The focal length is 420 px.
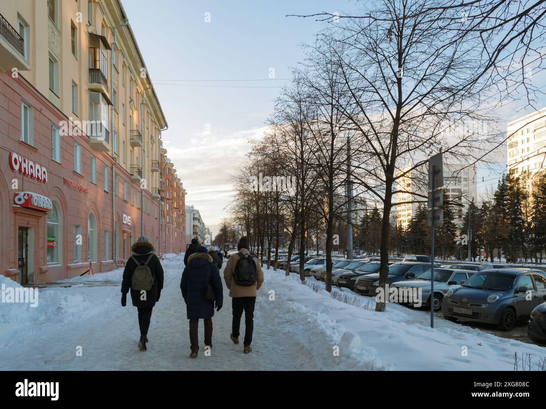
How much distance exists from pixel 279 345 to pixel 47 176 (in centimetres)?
1396

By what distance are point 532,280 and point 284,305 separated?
7.11 meters

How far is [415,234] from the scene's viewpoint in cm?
7592

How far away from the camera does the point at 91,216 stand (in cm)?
2462

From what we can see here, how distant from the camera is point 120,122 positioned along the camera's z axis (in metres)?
32.2

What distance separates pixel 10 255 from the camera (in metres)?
14.2

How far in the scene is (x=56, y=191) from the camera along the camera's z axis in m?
18.5

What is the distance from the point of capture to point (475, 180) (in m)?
6.41

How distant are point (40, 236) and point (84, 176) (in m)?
6.27

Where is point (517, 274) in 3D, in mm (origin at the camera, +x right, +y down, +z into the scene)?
(6936, 1995, 11894)

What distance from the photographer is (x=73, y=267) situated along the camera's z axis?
20.7m

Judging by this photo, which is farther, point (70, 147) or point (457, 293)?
point (70, 147)

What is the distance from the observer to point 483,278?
490 inches

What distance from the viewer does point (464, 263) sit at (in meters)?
31.5

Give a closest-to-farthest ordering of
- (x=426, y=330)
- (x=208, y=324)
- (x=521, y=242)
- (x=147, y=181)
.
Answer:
(x=208, y=324) < (x=426, y=330) < (x=147, y=181) < (x=521, y=242)

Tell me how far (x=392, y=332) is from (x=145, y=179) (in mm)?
40475

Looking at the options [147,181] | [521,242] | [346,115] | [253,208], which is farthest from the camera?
[521,242]

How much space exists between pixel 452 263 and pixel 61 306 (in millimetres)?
39367

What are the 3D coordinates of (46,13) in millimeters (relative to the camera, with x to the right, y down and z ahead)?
(-9279, -7846, 17204)

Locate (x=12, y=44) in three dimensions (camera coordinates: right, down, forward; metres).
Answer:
(-8.33, -5.11, 13.39)

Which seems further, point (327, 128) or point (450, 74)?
point (327, 128)

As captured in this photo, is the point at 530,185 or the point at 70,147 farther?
the point at 530,185

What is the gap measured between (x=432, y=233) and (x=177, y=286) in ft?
42.5
